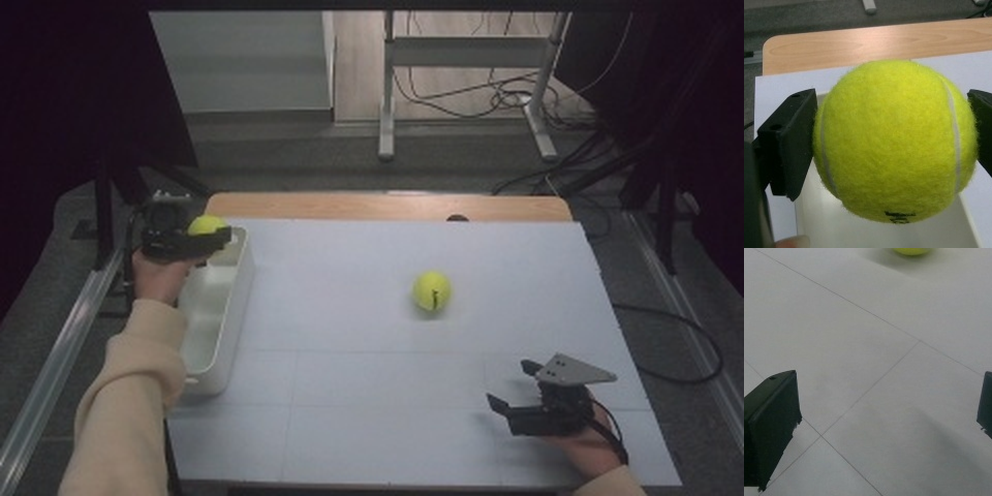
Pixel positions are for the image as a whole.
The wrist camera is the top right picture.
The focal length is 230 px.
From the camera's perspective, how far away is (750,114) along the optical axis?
1.04 m

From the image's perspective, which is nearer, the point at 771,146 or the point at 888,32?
the point at 771,146

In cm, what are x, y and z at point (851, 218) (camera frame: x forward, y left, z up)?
(20.1, 1.4, -8.5)

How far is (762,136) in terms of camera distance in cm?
7.4

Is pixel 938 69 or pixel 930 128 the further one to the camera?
pixel 938 69

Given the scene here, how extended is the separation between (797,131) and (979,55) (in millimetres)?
328

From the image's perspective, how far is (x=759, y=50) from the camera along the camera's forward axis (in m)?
1.24

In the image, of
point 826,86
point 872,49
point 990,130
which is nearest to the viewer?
point 990,130

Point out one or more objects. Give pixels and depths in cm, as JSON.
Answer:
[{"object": "tray", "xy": [814, 217], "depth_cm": 19.9}, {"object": "tennis ball", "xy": [894, 140], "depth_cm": 6.1}]

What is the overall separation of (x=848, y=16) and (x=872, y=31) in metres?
1.18

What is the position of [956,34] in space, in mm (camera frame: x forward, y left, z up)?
(382, -154, 155)

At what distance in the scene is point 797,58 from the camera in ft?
1.11

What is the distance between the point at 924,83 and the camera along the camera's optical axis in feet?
0.22

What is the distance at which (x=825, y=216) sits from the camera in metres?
0.20

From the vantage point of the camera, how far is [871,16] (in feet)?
4.72

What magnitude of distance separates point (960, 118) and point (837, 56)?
30.5cm

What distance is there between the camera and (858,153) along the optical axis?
0.06 meters

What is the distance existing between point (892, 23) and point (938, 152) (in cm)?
151.0
